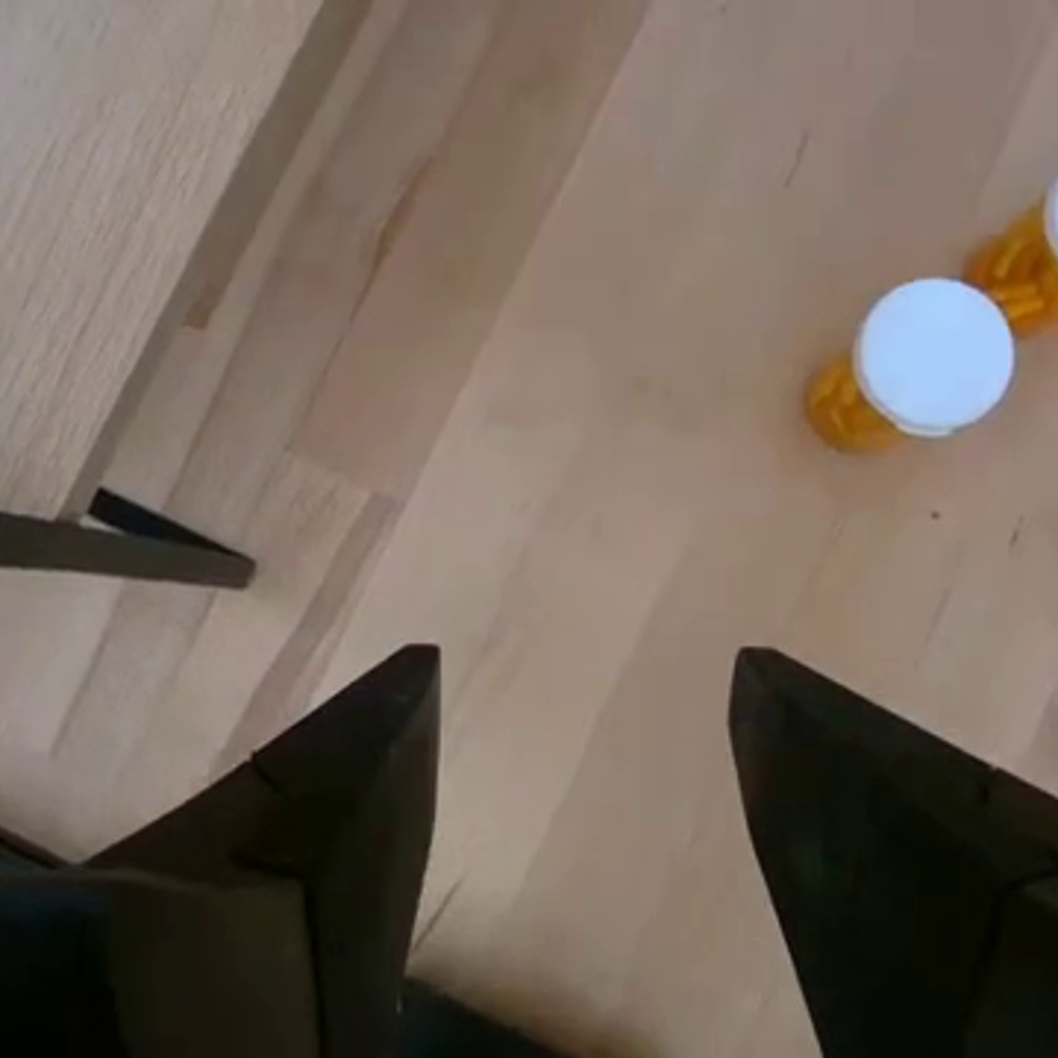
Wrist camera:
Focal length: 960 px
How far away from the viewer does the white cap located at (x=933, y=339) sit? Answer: ~26.9 centimeters
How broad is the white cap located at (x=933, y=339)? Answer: ~4.3 centimeters
